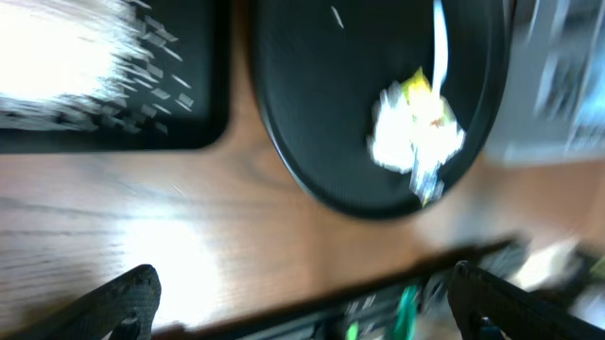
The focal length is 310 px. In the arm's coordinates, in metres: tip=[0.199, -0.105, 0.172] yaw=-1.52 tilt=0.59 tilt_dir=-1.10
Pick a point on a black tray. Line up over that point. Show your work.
Black tray: at (196, 19)
Spot straight below the gripper: (185, 165)
Gap right in the image ≈ 0.015 m
Gap up in the image ≈ 0.112 m
Image right, in the arm's axes = (cos(yaw), sin(yaw)) = (cos(-1.52), sin(-1.52)) = (0.051, -0.999)
Image up, in the arm's axes = (-sin(yaw), cos(yaw)) = (0.999, 0.051)
Move = gap right × image right + gap up × image up = 0.015 × (0.051, -0.999) + 0.112 × (0.999, 0.051) = (0.113, -0.009) m
Goal = tip + move = (0.199, -0.105) + (0.113, -0.009) = (0.312, -0.114) m
Length of the move = √(0.113² + (-0.009)²) = 0.113 m
Lined up before moving (within 0.02 m)? 0.113 ≥ 0.02, so no
